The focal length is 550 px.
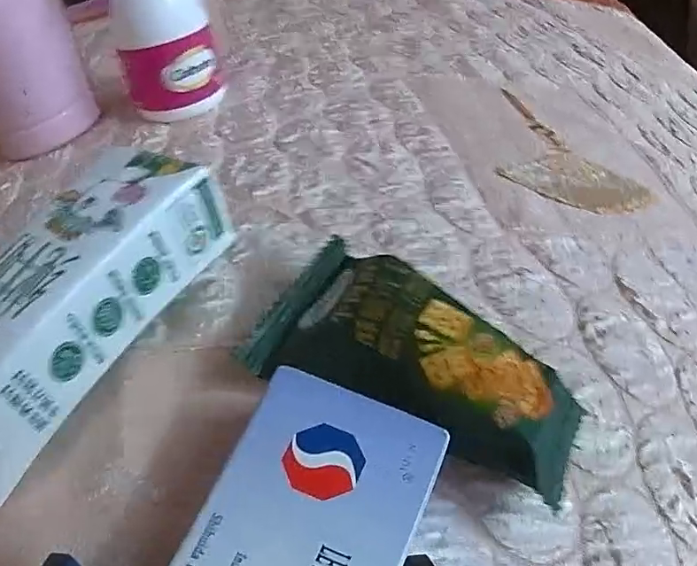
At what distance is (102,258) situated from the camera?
5.36 inches

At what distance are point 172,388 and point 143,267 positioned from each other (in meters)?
0.037

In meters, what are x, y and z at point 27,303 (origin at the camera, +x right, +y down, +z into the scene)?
(-0.084, 0.002, 0.126)

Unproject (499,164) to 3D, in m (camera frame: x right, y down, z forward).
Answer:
(0.067, -0.054, 0.229)

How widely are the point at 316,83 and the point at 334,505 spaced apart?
0.237m

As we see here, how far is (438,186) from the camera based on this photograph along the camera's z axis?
217 millimetres

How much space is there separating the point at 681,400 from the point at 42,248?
0.200 m

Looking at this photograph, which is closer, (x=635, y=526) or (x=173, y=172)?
(x=635, y=526)

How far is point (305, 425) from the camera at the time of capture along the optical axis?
12.0cm

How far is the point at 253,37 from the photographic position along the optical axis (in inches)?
13.57

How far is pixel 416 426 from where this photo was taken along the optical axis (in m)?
0.121

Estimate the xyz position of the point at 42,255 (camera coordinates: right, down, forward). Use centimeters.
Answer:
(-8.6, -1.1, 13.8)

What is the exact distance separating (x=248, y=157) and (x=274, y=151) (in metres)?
0.012

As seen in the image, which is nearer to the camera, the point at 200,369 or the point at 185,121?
the point at 200,369

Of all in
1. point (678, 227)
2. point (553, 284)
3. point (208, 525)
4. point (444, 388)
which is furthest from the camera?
point (678, 227)

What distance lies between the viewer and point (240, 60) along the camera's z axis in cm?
31.6

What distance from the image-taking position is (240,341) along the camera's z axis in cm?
16.3

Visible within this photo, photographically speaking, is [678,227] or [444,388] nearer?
[444,388]

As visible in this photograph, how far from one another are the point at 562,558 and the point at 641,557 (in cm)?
2.4

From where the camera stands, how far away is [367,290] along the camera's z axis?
0.483ft

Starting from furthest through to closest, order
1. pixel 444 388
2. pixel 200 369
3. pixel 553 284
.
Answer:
pixel 553 284, pixel 200 369, pixel 444 388

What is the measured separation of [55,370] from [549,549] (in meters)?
0.137

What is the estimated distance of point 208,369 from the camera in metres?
0.156
